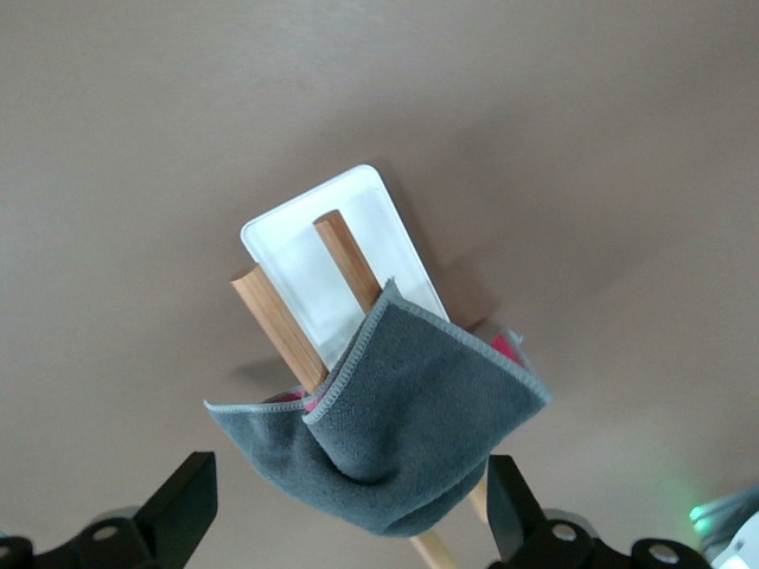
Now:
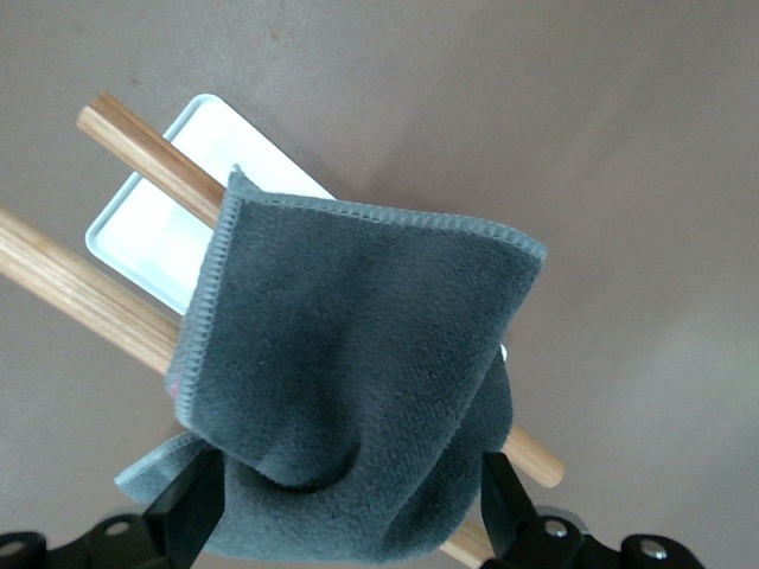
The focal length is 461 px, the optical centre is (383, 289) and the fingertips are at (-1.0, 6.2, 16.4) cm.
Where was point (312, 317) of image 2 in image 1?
[401, 386]
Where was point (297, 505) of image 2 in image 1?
[350, 489]
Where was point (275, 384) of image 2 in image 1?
[368, 422]
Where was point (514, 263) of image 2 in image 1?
[530, 405]
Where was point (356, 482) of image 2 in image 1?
[392, 494]
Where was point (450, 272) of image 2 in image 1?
[492, 394]
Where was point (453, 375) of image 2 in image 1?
[469, 456]
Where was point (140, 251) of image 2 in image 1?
[271, 247]
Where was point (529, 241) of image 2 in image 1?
[544, 391]
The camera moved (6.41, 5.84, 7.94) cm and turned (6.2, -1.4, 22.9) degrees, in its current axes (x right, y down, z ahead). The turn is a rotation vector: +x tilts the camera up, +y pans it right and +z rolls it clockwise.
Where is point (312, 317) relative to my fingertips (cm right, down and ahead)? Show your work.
In image 1: (401, 386)
Lens distortion: small
With the camera's turn undone = (401, 386) rotated by (-6.2, 1.4, -22.9) degrees = (460, 421)
Parallax in x = 460 - 312 = 148 px
Pixels from centre = 460 - 383 = 77 px
Depth = (focal length * move right - pixels from centre * move ahead) / parallax = (461 * 6.41 - 77 * 7.94) / 148 = (2955.01 - 611.38) / 148 = 2343.63 / 148 = 15.8 cm
Right of the camera = (x - centre x) * depth / focal length = (312 - 383) * 15.8 / 461 = -2.4 cm
Down from the camera = (y - centre y) * depth / focal length = (317 - 289) * 15.8 / 461 = 1.0 cm
Offset = (right, down, depth) - fingertips = (-2.4, 1.0, 15.8) - (-1.0, 6.2, 16.4) = (-1.4, -5.2, -0.6) cm
Between the fingers? no
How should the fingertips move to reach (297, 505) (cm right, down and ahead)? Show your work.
In image 1: (350, 489)
Lens distortion: small
With the camera's turn undone = (350, 489) rotated by (-6.2, 1.4, -22.9) degrees = (455, 545)
Parallax in x = 455 - 297 = 158 px
Pixels from centre = 455 - 383 = 72 px
Depth = (focal length * move right - pixels from centre * move ahead) / parallax = (461 * 6.41 - 72 * 7.94) / 158 = (2955.01 - 571.68) / 158 = 2383.33 / 158 = 15.1 cm
Right of the camera = (x - centre x) * depth / focal length = (297 - 383) * 15.1 / 461 = -2.8 cm
Down from the camera = (y - centre y) * depth / focal length = (505 - 289) * 15.1 / 461 = 7.1 cm
Offset = (right, down, depth) - fingertips = (-2.8, 7.1, 15.1) - (-1.0, 6.2, 16.4) = (-1.8, 0.9, -1.3) cm
Between the fingers? yes
